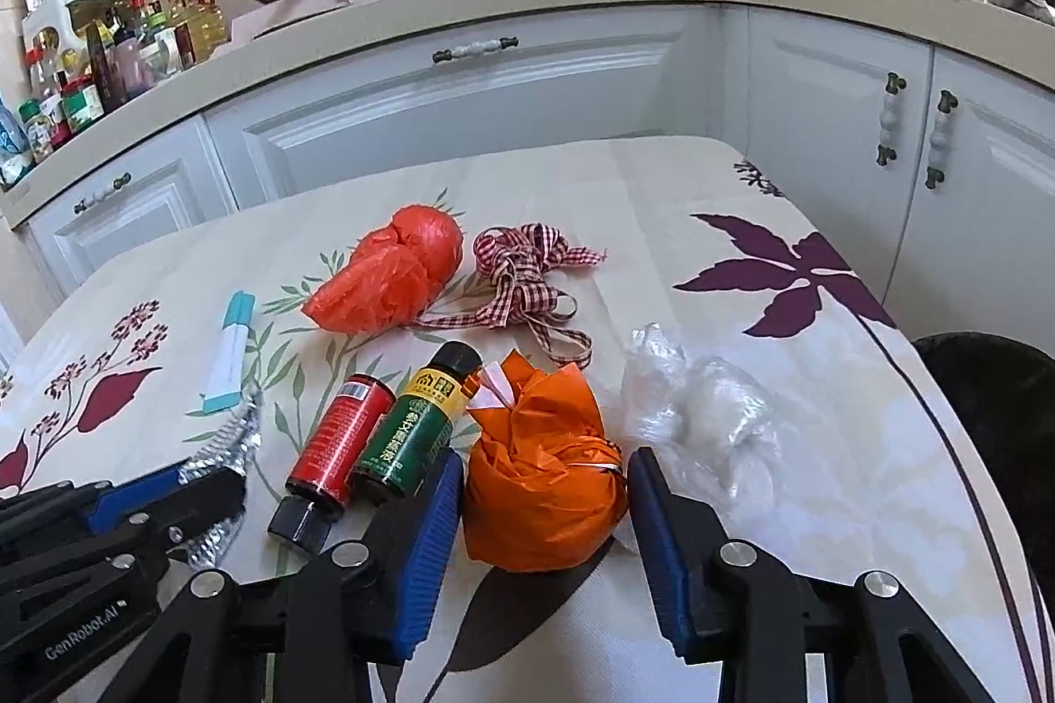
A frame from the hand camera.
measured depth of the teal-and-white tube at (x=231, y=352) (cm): 22.6
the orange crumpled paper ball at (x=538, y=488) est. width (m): 0.036
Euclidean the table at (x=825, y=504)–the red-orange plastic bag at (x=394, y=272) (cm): 18.8
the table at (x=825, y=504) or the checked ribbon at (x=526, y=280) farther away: checked ribbon
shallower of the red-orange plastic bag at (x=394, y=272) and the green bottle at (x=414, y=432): green bottle
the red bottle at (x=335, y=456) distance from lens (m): 0.155
